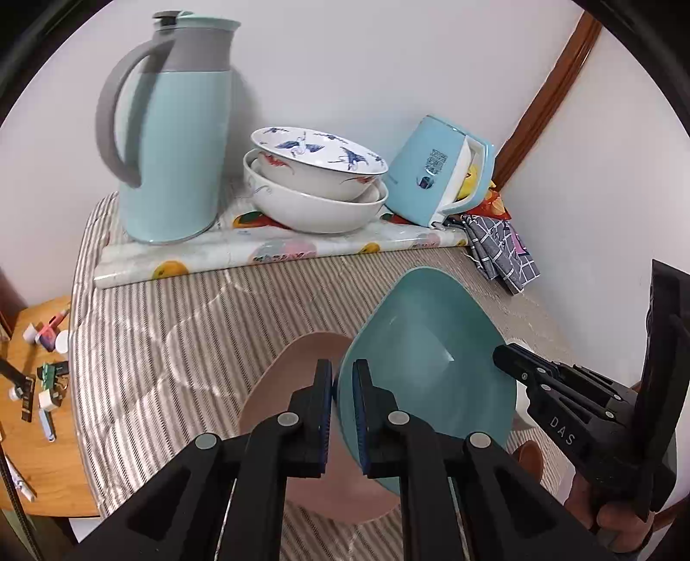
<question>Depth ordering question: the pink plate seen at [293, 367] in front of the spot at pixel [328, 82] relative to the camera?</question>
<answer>yes</answer>
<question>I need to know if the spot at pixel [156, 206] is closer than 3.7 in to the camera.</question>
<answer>no</answer>
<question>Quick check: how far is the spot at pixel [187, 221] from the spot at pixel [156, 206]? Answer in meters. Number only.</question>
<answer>0.041</answer>
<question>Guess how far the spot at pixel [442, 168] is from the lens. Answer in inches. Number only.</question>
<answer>15.0</answer>
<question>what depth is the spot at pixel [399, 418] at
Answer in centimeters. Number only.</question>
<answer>7.6</answer>
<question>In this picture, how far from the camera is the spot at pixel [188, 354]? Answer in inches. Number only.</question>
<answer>7.7</answer>
